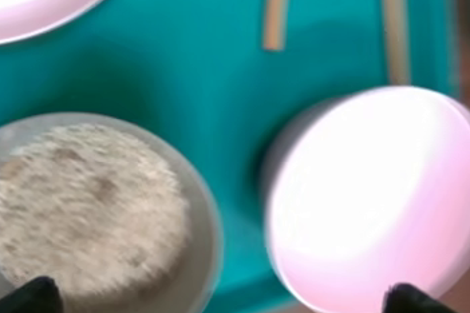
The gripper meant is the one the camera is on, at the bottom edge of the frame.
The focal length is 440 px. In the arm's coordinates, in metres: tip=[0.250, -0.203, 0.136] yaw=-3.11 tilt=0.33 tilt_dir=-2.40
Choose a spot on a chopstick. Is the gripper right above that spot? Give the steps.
Chopstick: pixel (275, 39)
Spot straight below the gripper: (158, 154)
Gap right in the image ≈ 0.059 m
Gap up in the image ≈ 0.055 m
Image right, in the arm's axes = (cos(yaw), sin(yaw)) = (cos(-3.11), sin(-3.11)) = (-1.000, -0.032)
Image up, in the arm's axes = (-sin(yaw), cos(yaw)) = (0.032, -1.000)
Move = gap right × image right + gap up × image up = 0.059 × (-1.000, -0.032) + 0.055 × (0.032, -1.000) = (-0.057, -0.057) m
Goal = tip + move = (0.250, -0.203) + (-0.057, -0.057) = (0.193, -0.260) m
Distance to move = √((-0.057)² + (-0.057)²) = 0.081 m
Lined up (within 0.02 m)? 0.081 ≥ 0.02, so no
